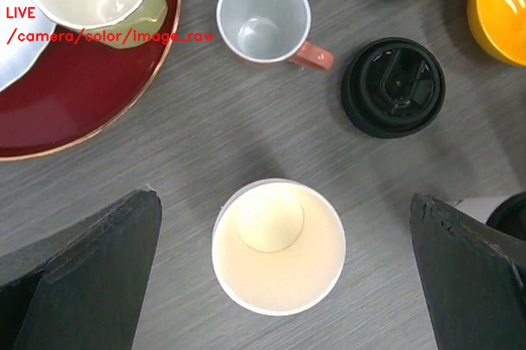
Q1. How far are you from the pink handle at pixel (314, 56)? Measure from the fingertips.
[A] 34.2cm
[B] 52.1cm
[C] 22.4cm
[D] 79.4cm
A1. C

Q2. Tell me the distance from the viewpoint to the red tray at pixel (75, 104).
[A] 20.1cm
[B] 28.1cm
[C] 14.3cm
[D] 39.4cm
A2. D

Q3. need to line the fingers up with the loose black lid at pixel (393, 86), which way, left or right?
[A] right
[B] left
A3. A

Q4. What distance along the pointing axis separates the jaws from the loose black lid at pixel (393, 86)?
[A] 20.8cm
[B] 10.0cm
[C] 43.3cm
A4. A

